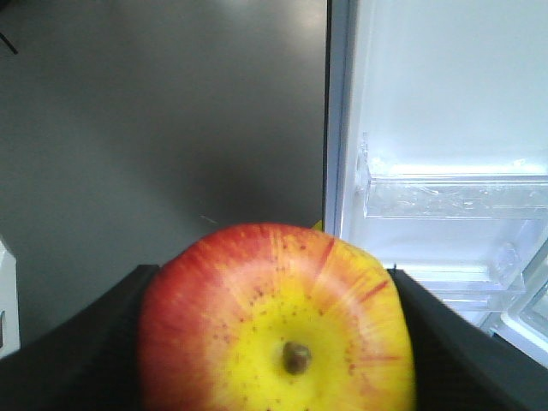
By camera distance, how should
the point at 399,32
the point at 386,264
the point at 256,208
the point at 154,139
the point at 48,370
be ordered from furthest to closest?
the point at 154,139 > the point at 256,208 > the point at 386,264 > the point at 399,32 > the point at 48,370

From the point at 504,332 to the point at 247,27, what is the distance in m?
1.814

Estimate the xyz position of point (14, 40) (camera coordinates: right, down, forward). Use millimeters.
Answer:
(-1406, -818, 2316)

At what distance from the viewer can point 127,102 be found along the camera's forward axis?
1872 mm

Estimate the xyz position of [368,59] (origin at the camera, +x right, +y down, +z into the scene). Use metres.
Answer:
(0.095, -0.133, 0.430)

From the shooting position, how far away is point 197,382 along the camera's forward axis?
8.3 cm

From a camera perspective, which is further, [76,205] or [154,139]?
[154,139]

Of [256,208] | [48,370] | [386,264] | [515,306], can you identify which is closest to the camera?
[48,370]

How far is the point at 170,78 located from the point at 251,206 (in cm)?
88.3

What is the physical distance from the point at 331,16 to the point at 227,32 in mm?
1916

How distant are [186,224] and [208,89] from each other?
2.436 ft

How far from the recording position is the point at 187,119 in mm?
1761

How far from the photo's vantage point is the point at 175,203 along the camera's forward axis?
1.469 metres

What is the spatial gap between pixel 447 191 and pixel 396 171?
68 millimetres

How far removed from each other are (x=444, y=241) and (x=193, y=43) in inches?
70.95

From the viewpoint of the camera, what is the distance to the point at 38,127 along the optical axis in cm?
180.2

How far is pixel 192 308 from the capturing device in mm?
90

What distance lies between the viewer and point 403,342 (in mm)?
92

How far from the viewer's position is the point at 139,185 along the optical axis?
153.8cm

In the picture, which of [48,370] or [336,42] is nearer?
[48,370]

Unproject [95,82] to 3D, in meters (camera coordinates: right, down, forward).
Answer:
(-0.834, -0.507, 1.991)

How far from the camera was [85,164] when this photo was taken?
1630mm

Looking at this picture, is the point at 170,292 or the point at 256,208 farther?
the point at 256,208
